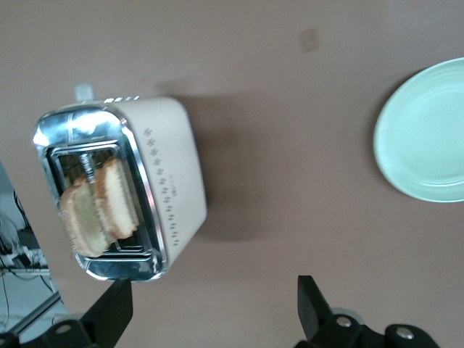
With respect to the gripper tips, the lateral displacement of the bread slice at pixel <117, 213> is 132mm to the left.
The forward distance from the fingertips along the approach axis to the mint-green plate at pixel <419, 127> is 249mm.
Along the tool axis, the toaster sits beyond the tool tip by 191mm.
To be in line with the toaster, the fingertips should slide 101mm to the left.
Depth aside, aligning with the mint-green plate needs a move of 277mm to the right and 113mm up.
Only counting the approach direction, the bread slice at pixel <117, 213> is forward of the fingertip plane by 176mm.
